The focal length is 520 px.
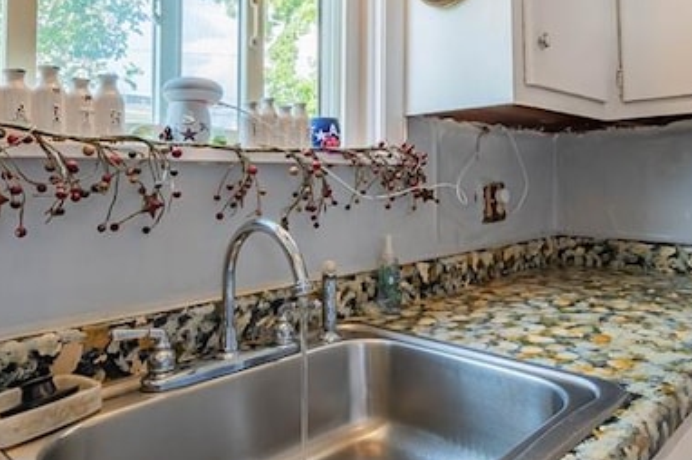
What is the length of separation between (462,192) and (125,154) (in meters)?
0.99

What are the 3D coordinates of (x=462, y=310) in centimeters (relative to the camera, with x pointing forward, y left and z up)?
(126, -28, -19)

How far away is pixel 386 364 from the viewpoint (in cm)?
106

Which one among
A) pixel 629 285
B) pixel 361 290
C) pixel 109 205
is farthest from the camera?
pixel 629 285

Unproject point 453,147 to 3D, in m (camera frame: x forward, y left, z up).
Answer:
(1.50, -0.32, 0.24)

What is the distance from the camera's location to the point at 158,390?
84 cm

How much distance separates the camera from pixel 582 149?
1.90 meters

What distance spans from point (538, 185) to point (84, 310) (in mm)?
1548

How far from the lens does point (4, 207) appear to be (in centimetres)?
77

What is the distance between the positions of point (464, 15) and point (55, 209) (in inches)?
38.0

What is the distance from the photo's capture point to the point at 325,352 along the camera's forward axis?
1.03m

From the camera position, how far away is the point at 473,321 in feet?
3.82

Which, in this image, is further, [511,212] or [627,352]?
[511,212]

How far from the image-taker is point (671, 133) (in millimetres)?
1675

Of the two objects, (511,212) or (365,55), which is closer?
(365,55)

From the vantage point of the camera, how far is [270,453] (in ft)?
3.12

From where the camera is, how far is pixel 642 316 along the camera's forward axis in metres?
1.18

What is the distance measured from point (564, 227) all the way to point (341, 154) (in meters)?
1.18

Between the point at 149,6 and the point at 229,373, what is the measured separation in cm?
73

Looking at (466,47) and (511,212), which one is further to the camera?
(511,212)

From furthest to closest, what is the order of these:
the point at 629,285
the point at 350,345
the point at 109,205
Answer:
1. the point at 629,285
2. the point at 350,345
3. the point at 109,205

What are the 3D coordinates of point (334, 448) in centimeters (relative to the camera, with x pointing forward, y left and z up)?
(101, 2, -39)

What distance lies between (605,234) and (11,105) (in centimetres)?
181
